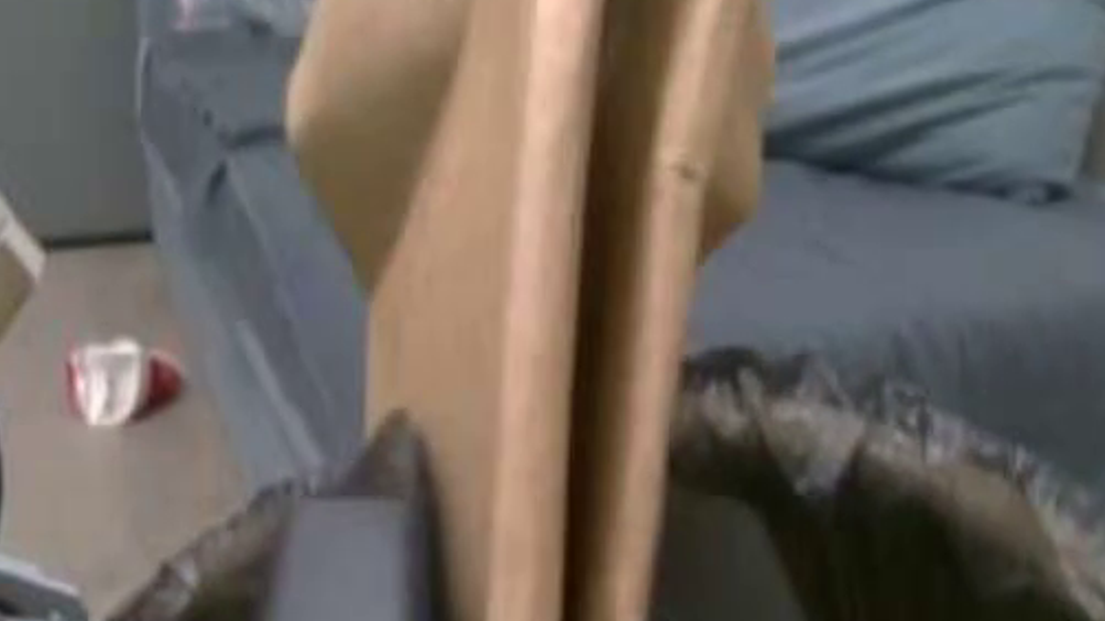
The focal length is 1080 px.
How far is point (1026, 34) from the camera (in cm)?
85.5
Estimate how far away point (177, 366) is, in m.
1.35
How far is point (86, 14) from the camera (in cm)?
176.2
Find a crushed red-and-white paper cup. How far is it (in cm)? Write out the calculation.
Location: (122, 382)
Opposite edges: (67, 383), (181, 383)
Size in pixels = 181 - 67 = 114 px
Physical size ~ 13.7 cm
Distance = focal length * physical size / size in pixels = 1080 * 13.7 / 114 = 129.8 cm
